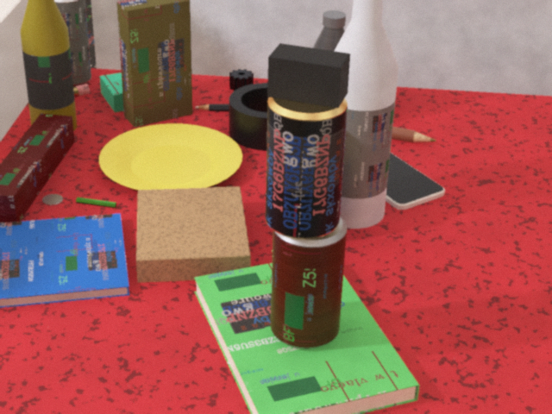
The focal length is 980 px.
the plate at (170, 157) camera distance (feet): 4
farthest of the surface at (73, 161) and the box at (308, 75): surface at (73, 161)
which farther the surface at (49, 40) vs the surface at (210, 81): surface at (210, 81)
3D distance between the surface at (210, 81) and the surface at (234, 324) (feet): 2
the surface at (86, 213) distance to camera (feet): 4
the surface at (496, 90) depth (from camera) (feet): 6
the surface at (73, 161) ↔ the box at (308, 75) distance (feet): 2
